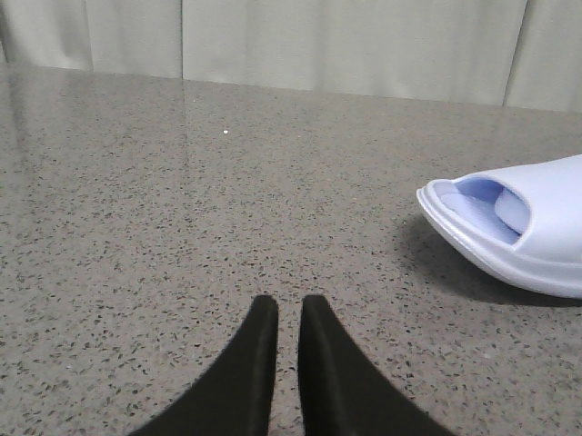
**For this image, determine the depth of point (446, 186).
(A) 43.8 centimeters
(B) 28.3 centimeters**
(B) 28.3 centimeters

**Depth comparison between point (103, 234) and point (419, 350): which is farther?
(A) point (419, 350)
(B) point (103, 234)**
(B) point (103, 234)

**the depth at point (229, 145)?
(A) 41.2 centimeters
(B) 83.5 centimeters
(C) 58.7 centimeters**
(A) 41.2 centimeters

